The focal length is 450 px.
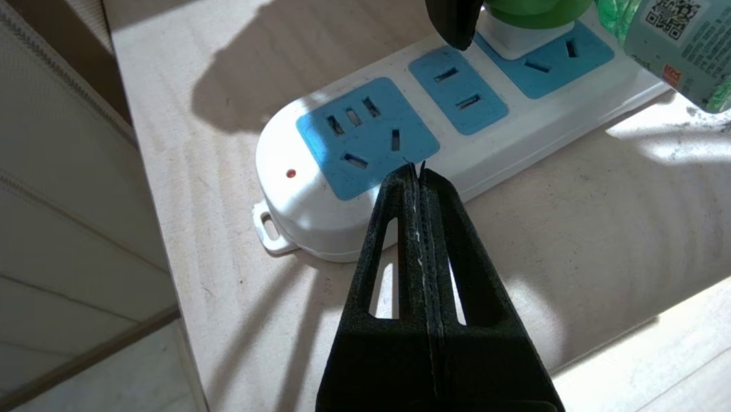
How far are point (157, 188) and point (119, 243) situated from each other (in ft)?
1.87

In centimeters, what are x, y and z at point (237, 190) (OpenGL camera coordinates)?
(-4.5, 0.6, -16.1)

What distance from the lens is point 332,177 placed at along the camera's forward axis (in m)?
0.14

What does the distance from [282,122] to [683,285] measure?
0.14 meters

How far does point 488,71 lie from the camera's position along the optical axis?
152mm

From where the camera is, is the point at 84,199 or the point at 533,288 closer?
the point at 533,288

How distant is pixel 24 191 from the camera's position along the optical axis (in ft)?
1.65

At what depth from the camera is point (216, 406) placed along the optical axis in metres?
0.13

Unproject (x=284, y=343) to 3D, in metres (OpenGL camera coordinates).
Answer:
(-0.025, -0.042, -0.139)

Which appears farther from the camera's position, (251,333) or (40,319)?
(40,319)

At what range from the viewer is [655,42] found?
4.32 inches

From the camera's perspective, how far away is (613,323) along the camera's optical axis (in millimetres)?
138

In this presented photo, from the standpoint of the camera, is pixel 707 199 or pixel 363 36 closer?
pixel 707 199

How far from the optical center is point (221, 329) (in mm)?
142

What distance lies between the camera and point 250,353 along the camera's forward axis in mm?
139

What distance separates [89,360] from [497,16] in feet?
3.29

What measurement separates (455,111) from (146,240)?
0.65 metres

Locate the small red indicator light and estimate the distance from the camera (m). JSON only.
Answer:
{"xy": [290, 172], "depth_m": 0.144}
